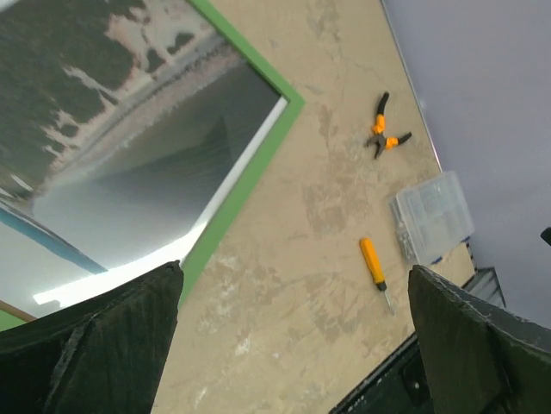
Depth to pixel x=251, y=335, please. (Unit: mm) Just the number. 453
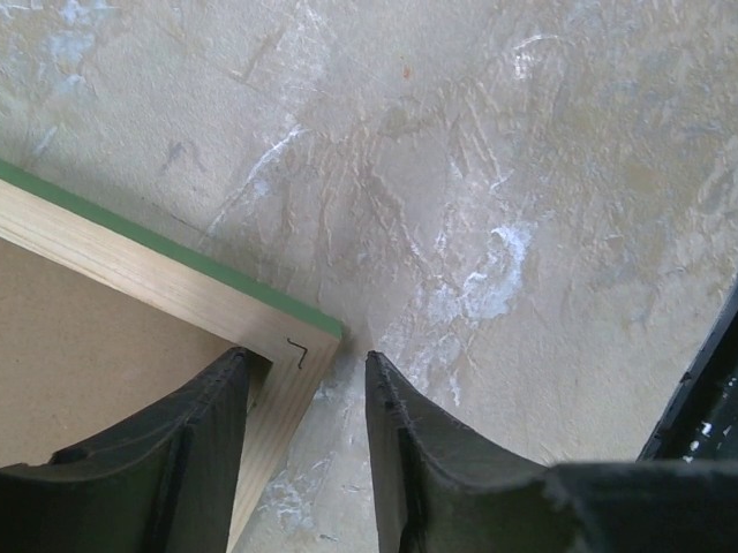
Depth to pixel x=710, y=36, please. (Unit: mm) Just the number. 162
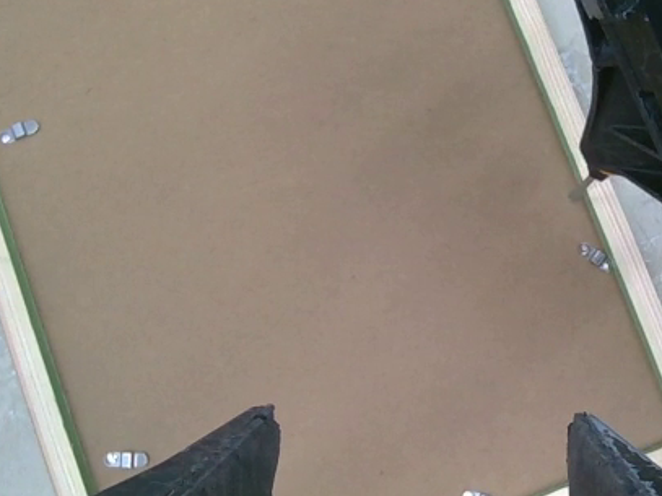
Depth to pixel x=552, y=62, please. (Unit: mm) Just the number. 404
